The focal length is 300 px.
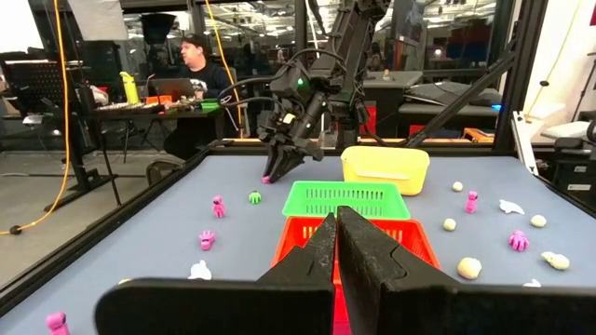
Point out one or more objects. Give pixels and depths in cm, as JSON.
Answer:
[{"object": "table", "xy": [220, 178], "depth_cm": 64.4}]

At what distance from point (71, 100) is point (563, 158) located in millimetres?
2581

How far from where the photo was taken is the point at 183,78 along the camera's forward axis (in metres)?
2.30

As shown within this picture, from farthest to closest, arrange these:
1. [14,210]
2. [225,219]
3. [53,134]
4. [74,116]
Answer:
[53,134], [14,210], [74,116], [225,219]

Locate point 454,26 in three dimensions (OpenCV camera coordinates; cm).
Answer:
(172.6, -161.6, 334.7)

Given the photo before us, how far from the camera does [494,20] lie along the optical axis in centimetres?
331.4

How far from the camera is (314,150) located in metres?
0.56

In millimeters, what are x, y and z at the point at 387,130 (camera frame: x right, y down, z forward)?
(317, -146, 1098)

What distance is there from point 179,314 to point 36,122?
285.2 centimetres

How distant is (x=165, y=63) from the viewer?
351.5cm

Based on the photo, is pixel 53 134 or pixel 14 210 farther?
pixel 53 134

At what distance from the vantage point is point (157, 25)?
3404mm

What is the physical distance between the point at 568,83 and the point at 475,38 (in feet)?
3.33

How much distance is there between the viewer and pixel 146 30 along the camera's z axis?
3412 mm

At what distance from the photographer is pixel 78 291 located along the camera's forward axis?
0.34m

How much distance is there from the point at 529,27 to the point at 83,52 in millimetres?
3656

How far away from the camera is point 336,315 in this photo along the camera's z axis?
0.27 m

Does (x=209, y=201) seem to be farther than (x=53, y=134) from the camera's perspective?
No
